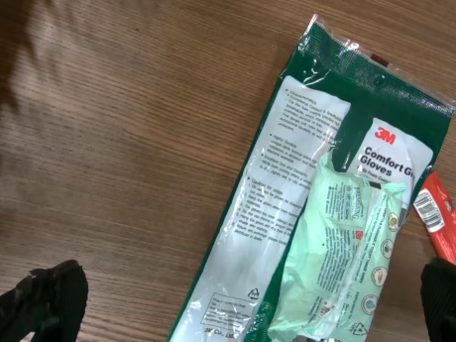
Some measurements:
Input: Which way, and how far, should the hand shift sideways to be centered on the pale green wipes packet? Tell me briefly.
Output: Looks like 5 cm to the right.
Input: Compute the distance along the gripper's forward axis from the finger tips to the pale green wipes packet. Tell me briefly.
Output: 9 cm along the approach axis.
